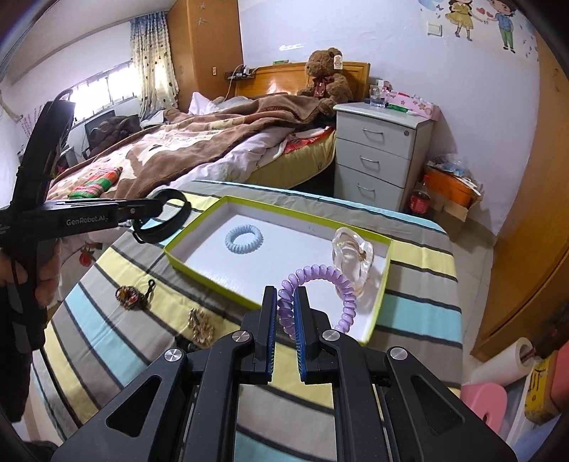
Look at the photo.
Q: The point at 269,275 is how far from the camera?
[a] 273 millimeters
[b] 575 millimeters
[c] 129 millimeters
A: a
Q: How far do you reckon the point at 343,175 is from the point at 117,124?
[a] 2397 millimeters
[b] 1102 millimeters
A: a
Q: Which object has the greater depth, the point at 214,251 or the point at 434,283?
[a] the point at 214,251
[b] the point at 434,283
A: a
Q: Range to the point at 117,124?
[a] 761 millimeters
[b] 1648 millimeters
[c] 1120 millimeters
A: b
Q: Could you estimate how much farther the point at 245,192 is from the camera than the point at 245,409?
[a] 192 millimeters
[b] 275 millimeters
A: b
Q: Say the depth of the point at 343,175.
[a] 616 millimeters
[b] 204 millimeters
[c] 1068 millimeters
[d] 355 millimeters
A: c
